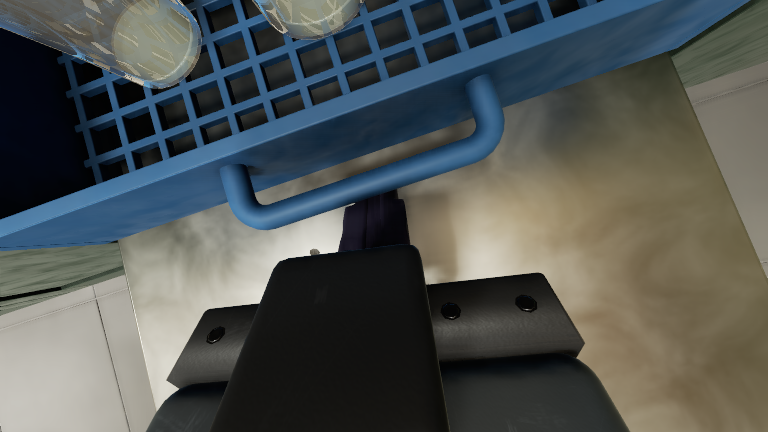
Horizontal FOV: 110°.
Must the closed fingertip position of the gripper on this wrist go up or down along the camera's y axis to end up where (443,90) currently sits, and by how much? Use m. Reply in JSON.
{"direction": "up", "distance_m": 0.041}

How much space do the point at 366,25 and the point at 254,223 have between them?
0.141m

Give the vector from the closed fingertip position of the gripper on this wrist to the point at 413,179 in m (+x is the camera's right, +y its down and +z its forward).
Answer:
(0.016, -0.003, -0.037)

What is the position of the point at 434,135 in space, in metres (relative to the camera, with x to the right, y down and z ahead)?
(0.039, -0.063, 0.213)

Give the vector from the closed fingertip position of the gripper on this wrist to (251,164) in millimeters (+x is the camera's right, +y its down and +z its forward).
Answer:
(-62, -12, -24)

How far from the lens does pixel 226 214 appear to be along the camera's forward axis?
22.7 cm

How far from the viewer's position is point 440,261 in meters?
0.207

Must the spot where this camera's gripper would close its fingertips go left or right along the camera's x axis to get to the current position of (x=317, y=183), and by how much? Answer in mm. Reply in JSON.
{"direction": "left", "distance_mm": 51}

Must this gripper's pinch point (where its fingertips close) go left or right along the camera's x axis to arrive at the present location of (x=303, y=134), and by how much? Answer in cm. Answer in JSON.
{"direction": "left", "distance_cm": 3.2}

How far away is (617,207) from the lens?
19.7 centimetres

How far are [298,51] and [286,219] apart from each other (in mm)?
123

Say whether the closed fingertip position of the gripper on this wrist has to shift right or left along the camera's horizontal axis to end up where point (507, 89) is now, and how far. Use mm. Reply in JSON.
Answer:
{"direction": "right", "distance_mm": 67}

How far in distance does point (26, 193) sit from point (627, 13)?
0.999 ft

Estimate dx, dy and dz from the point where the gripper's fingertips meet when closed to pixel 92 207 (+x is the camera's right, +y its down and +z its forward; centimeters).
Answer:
(-13.0, 0.9, -3.3)

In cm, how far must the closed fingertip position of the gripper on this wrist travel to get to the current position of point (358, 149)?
2.9

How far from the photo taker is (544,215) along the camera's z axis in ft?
0.661

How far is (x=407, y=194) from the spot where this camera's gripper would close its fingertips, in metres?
0.059

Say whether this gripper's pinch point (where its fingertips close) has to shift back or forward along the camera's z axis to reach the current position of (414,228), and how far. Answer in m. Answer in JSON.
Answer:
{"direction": "forward", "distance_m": 0.053}

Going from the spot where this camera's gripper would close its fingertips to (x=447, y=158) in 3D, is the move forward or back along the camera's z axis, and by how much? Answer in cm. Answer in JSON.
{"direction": "back", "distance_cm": 4.1}

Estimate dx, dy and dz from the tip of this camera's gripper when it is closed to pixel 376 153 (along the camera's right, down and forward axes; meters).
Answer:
(-0.003, -0.036, 0.059)
